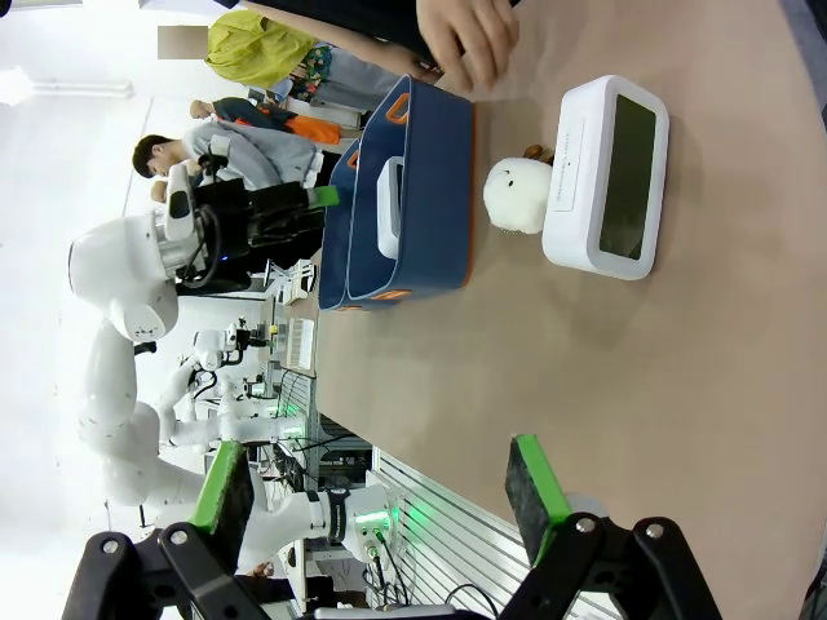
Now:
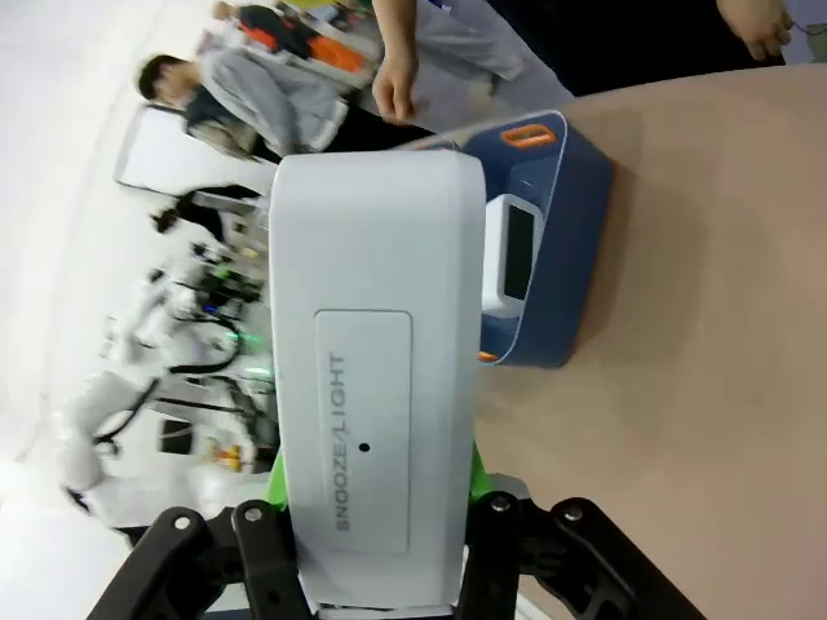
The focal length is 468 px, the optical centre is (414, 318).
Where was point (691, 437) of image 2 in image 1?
[566, 287]
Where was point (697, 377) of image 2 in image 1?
hidden
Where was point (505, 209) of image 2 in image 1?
[393, 168]
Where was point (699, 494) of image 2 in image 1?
[587, 336]
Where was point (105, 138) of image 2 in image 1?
hidden
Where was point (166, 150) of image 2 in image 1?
hidden
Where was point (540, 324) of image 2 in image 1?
[423, 242]
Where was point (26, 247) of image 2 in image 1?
[62, 360]
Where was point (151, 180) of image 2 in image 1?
hidden
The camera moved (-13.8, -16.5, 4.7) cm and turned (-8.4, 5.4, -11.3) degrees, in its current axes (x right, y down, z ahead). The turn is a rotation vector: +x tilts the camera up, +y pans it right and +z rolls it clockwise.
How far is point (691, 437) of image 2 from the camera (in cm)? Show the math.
Match in image 1: (566, 287)
Lens distortion: too large to triangulate
Depth by eye: about 35.0 cm
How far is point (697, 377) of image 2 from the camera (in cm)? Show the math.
Match in image 1: hidden, so can't triangulate
Depth by eye: about 35.8 cm
